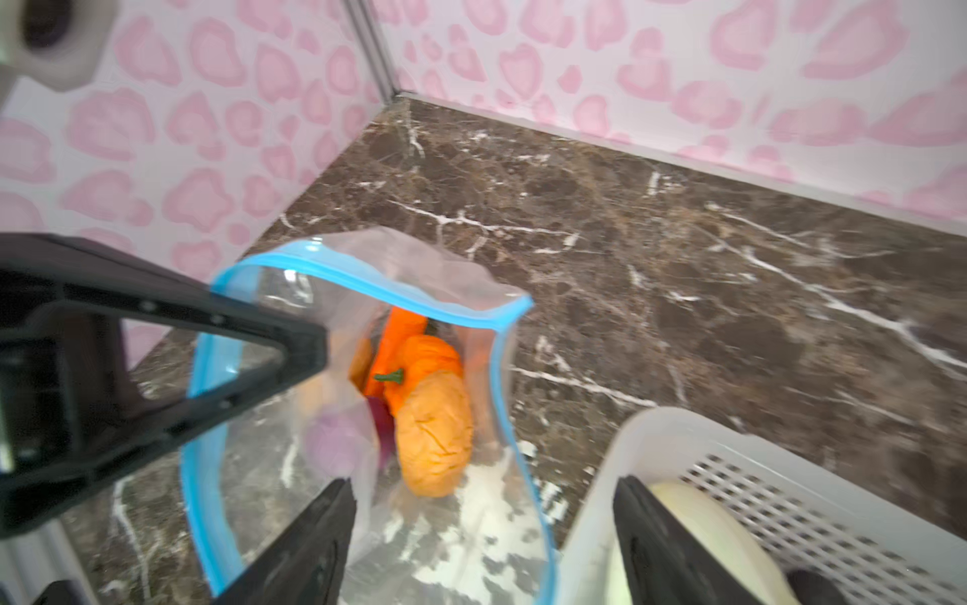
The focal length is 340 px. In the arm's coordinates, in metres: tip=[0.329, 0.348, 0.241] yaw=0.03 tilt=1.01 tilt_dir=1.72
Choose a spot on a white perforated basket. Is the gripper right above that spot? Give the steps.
White perforated basket: pixel (784, 472)
Spot straight below the gripper: (529, 510)
Gap right in the picture ≈ 0.149 m
Gap up in the picture ≈ 0.014 m
Picture right, in the arm's axes = (cos(yaw), sin(yaw)) = (cos(0.03), sin(0.03)) = (1.000, 0.030)
Picture up, in the arm's axes = (-sin(yaw), cos(yaw)) = (-0.030, 1.000)
Move = gap right × picture right + gap up × picture up = 0.149 × (1.000, 0.030) + 0.014 × (-0.030, 1.000) = (0.149, 0.018) m
Target = tip + move = (0.329, 0.348) + (0.149, 0.018) = (0.478, 0.366) m
Length of the move = √(0.149² + 0.018²) = 0.150 m
Lined up (within 0.02 m)? 0.150 ≥ 0.02, so no
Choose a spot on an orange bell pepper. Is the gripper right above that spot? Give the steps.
Orange bell pepper: pixel (423, 356)
Spot straight below the gripper: (529, 510)
Gap right in the picture ≈ -0.079 m
Gap up in the picture ≈ 0.111 m
Picture right, in the arm's axes = (cos(yaw), sin(yaw)) = (cos(0.03), sin(0.03)) = (1.000, 0.030)
Picture up, in the arm's axes = (-sin(yaw), cos(yaw)) = (-0.030, 1.000)
Move = gap right × picture right + gap up × picture up = -0.079 × (1.000, 0.030) + 0.111 × (-0.030, 1.000) = (-0.082, 0.109) m
Target = tip + move = (0.329, 0.348) + (-0.082, 0.109) = (0.247, 0.457) m
Length of the move = √((-0.082)² + 0.109²) = 0.136 m
Lined up (within 0.02 m)? 0.136 ≥ 0.02, so no
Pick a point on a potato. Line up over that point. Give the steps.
Potato: pixel (434, 435)
Spot straight below the gripper: (529, 510)
Gap right in the picture ≈ -0.055 m
Gap up in the picture ≈ 0.042 m
Picture right, in the arm's axes = (cos(yaw), sin(yaw)) = (cos(0.03), sin(0.03)) = (1.000, 0.030)
Picture up, in the arm's axes = (-sin(yaw), cos(yaw)) = (-0.030, 1.000)
Move = gap right × picture right + gap up × picture up = -0.055 × (1.000, 0.030) + 0.042 × (-0.030, 1.000) = (-0.056, 0.040) m
Target = tip + move = (0.329, 0.348) + (-0.056, 0.040) = (0.273, 0.388) m
Length of the move = √((-0.056)² + 0.040²) = 0.069 m
Lined up before moving (within 0.02 m)? 0.069 ≥ 0.02, so no
